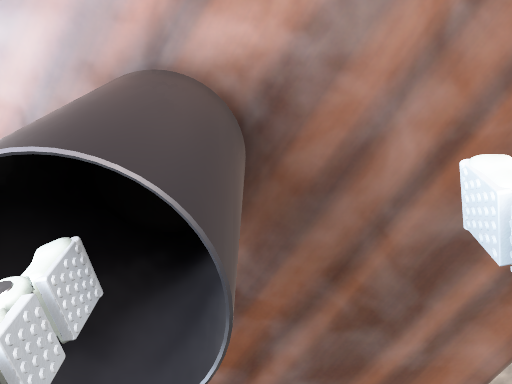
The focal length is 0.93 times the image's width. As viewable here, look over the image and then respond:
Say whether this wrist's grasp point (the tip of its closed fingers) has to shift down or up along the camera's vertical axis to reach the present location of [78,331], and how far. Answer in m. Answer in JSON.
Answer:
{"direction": "down", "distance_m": 0.029}

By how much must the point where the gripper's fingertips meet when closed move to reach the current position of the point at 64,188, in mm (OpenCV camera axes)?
(-102, -14, 97)

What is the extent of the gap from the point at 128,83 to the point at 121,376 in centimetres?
12.0

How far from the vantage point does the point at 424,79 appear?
24.9 centimetres

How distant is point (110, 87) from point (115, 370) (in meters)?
0.114

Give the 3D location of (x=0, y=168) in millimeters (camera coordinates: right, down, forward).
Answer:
(-95, -9, 178)

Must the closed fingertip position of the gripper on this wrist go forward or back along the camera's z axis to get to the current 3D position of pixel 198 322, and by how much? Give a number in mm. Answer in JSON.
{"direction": "forward", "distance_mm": 38}

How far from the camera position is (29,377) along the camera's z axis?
0.115 meters

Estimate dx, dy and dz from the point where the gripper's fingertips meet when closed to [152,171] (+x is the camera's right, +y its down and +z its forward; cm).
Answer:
(-3.2, -1.7, -1.9)

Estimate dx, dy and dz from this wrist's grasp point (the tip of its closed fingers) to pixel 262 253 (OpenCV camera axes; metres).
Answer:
(0.000, 0.026, 0.145)

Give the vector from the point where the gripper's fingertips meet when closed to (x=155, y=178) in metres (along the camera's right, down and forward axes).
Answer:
(-0.031, -0.016, -0.021)

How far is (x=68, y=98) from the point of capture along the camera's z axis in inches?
10.19

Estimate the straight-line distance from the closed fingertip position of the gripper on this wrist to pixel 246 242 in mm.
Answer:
143

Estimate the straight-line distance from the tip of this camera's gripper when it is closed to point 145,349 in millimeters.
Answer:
81

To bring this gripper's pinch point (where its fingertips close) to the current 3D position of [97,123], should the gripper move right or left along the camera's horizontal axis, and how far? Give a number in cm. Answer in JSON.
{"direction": "left", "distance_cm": 5.2}

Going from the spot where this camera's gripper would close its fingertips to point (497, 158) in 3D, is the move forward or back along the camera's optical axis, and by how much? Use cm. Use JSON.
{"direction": "back", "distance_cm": 1.9}

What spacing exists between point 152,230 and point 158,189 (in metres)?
0.160

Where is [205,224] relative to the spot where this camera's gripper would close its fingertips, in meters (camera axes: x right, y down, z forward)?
(-0.018, -0.003, -0.015)

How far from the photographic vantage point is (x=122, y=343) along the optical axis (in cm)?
19.6

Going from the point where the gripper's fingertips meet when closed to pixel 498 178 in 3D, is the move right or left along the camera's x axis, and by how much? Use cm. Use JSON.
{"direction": "right", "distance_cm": 5.7}
